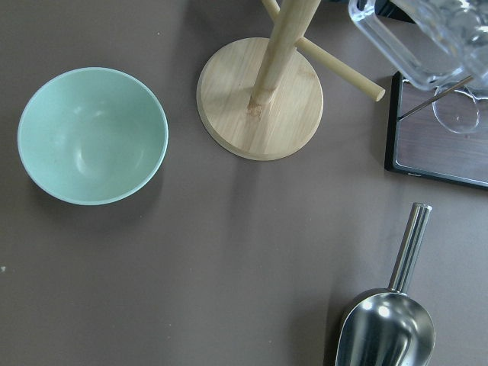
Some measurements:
> For the log: distance between the steel scoop near (386, 331) and the pale green bowl near (92, 137)? Report lengths in inches. Leave out the unit.
14.5
> In this image, is the pale green bowl narrower than 11in? (yes/no)
Yes
> How far is the pale green bowl from me, looking through this camera? Report lengths in inches. Leave out the unit.
14.6
